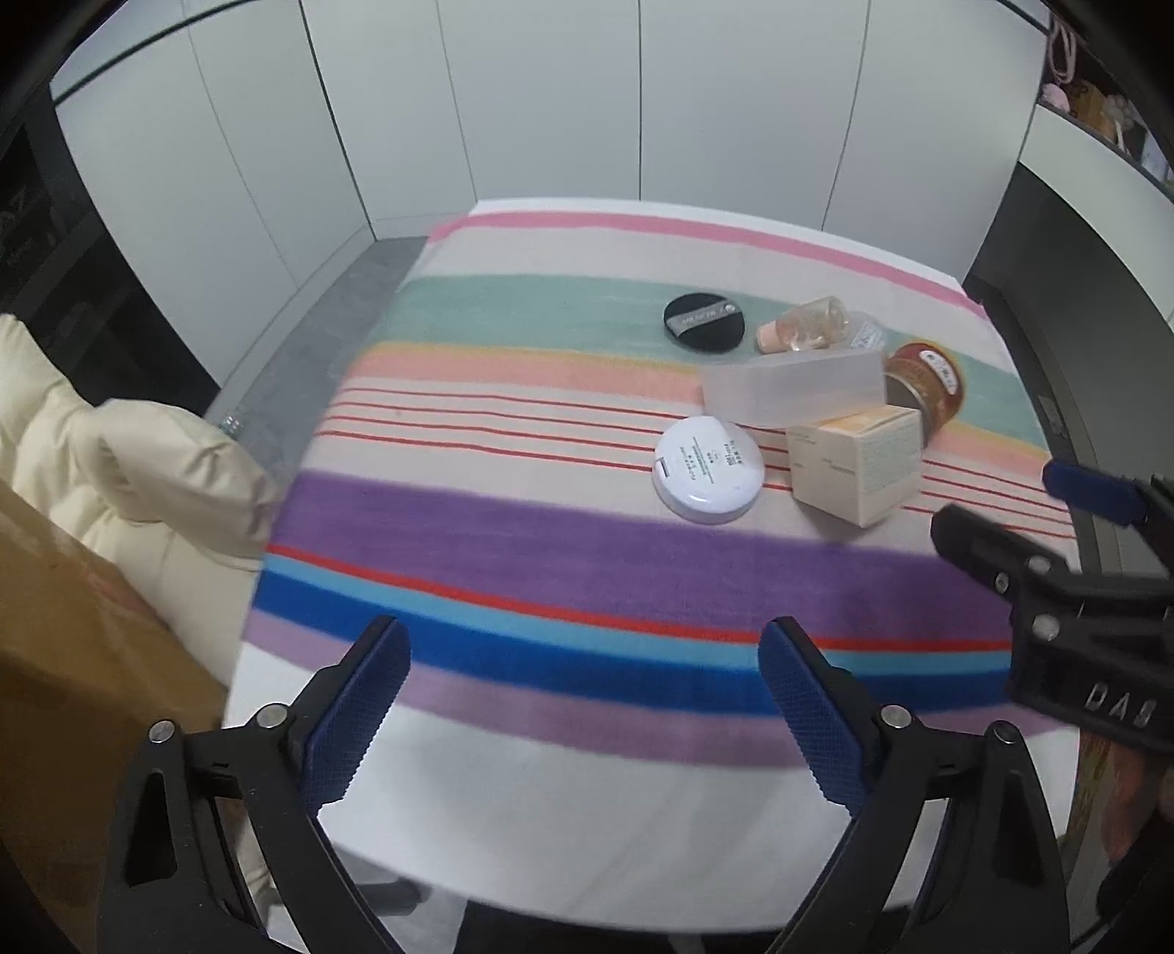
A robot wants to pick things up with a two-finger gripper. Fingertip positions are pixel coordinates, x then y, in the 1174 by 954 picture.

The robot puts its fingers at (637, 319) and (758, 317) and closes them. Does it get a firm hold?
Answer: Yes

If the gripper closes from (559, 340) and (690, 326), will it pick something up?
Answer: No

